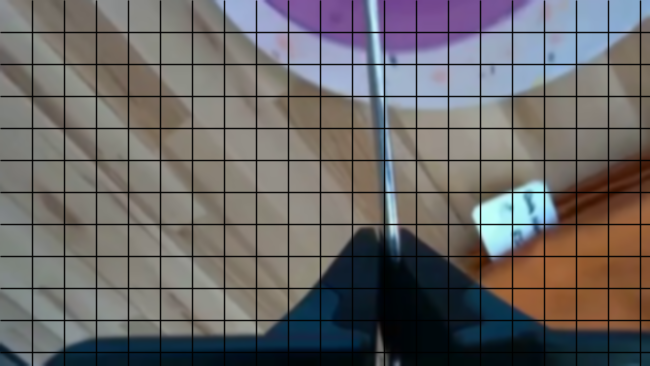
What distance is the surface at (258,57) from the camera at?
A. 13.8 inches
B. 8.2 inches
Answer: B. 8.2 inches
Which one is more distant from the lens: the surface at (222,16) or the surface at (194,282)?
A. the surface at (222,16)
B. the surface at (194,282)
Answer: B. the surface at (194,282)
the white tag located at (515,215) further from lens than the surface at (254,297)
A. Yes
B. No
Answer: B. No
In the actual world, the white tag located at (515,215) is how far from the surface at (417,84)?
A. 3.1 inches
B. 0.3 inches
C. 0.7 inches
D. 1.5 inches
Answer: A. 3.1 inches
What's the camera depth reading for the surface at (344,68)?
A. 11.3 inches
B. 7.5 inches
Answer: B. 7.5 inches
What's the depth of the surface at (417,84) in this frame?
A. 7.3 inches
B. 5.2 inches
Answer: A. 7.3 inches
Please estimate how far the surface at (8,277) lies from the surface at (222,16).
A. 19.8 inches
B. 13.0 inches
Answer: B. 13.0 inches
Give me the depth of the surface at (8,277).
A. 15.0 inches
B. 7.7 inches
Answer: A. 15.0 inches
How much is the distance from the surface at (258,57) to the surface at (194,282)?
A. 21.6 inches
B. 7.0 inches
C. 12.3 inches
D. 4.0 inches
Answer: B. 7.0 inches
